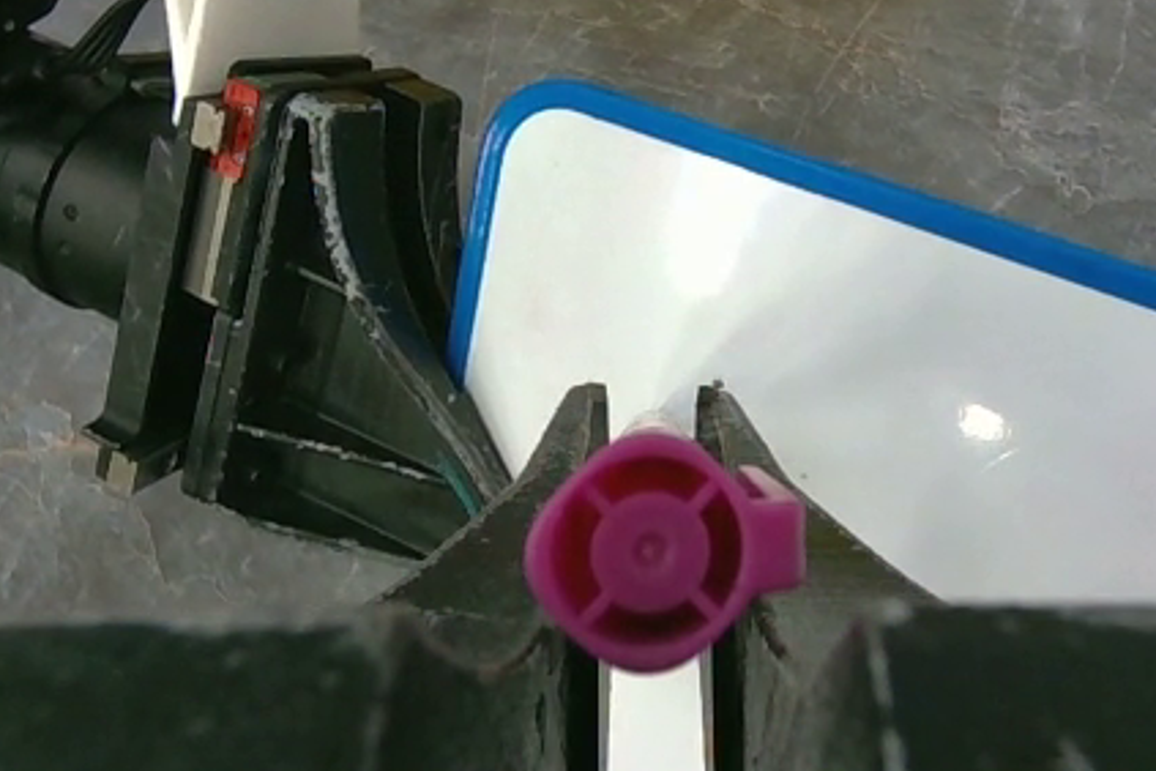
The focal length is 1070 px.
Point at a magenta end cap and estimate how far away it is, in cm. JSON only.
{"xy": [654, 548], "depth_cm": 8.0}
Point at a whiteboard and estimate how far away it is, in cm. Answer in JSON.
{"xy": [1037, 416], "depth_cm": 18.7}
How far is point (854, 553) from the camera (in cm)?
9.2
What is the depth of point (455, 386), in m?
0.250
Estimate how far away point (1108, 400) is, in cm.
18.1
